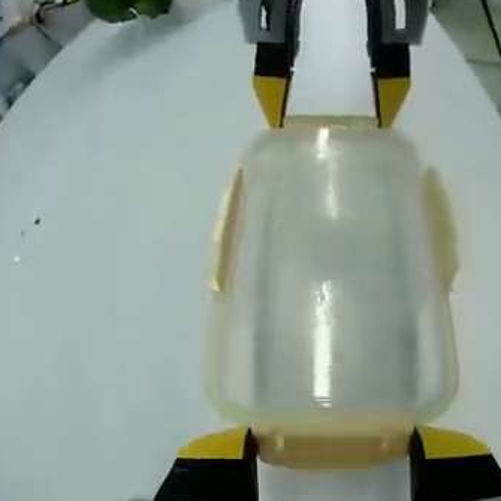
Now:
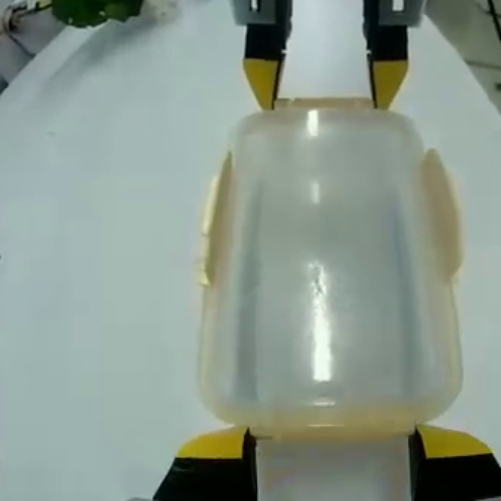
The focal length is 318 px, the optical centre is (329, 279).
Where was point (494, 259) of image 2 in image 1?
[482, 228]
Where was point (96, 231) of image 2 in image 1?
[133, 199]
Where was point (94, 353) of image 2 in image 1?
[127, 300]
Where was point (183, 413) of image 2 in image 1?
[204, 348]
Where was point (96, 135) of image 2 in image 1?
[131, 120]
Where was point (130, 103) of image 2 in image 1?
[163, 93]
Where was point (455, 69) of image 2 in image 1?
[457, 67]
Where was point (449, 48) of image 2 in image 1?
[453, 48]
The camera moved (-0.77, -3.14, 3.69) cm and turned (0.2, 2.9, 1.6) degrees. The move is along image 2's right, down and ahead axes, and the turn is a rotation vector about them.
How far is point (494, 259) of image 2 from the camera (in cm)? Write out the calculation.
In image 1: (482, 228)
Lens distortion: too large to triangulate
Depth ≈ 21.7 cm
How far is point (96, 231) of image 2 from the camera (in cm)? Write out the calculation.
In image 1: (133, 199)
Lens distortion: too large to triangulate
Depth ≈ 22.1 cm
